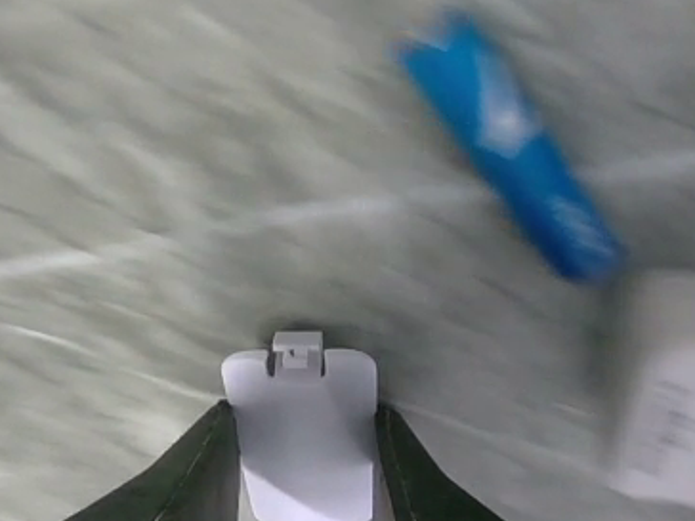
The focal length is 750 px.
i need the depth for the small white battery cover near <300, 460>
Answer in millimetres. Digits only.
Answer:
146
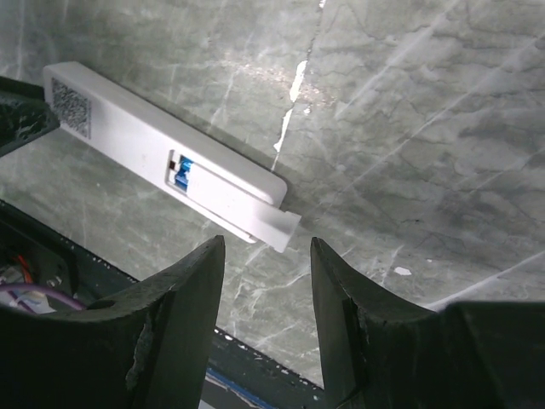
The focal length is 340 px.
i need the depth for the spot at <79, 40>
Answer in millimetres. Digits only.
Answer:
189
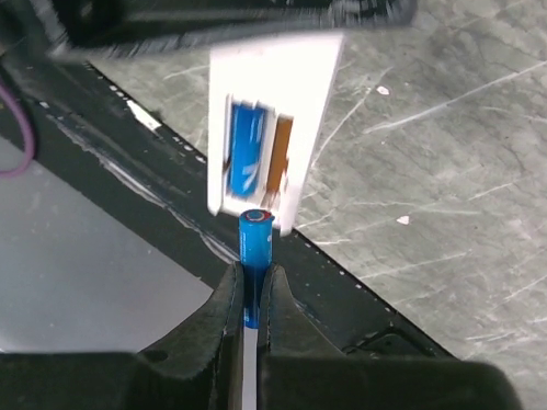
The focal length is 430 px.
i need the depth for the blue battery near <255, 240>
Answer in millimetres. Digits only.
Answer:
129
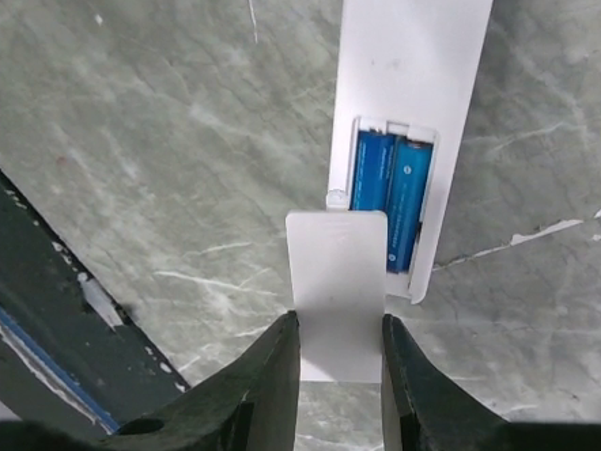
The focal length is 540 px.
i need the depth for the spot at <178, 48>
Answer in millimetres. Digits only.
Answer:
175
